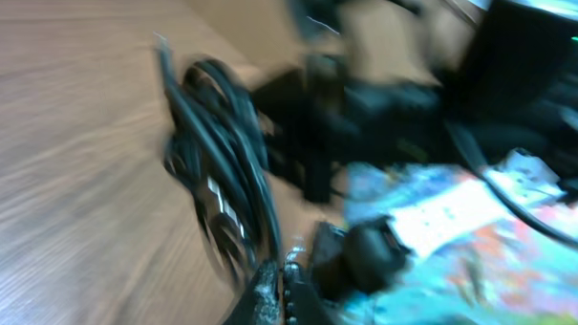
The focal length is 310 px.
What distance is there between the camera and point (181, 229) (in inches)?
15.87

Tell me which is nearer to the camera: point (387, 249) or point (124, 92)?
point (387, 249)

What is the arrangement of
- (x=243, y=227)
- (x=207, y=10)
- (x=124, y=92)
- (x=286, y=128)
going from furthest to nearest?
(x=207, y=10) → (x=124, y=92) → (x=286, y=128) → (x=243, y=227)

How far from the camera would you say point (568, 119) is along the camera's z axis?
0.569 ft

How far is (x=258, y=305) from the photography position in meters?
0.064

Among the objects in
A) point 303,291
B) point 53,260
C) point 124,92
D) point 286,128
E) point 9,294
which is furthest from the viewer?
point 124,92

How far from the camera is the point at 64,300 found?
0.905ft

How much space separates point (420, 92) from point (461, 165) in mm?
51

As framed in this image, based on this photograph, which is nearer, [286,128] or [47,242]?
[286,128]

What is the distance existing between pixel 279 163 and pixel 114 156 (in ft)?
1.017

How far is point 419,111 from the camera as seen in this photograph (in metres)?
0.175

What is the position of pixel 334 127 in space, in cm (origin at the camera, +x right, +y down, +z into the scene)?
(2.5, -1.9, 17.2)

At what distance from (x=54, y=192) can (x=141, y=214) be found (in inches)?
3.69

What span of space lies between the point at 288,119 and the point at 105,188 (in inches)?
11.74

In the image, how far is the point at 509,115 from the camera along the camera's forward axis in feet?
0.511

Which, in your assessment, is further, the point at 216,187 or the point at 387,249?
the point at 387,249

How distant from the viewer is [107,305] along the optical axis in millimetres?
295

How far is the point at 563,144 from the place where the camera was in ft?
0.601

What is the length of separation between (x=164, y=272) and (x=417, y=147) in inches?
12.13

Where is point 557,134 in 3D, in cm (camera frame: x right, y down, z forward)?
(15.4, -1.6, 18.0)

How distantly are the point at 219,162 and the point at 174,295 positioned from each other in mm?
274

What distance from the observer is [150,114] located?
1.651 ft

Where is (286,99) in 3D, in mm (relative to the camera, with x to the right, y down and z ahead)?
(-2, -35, 176)
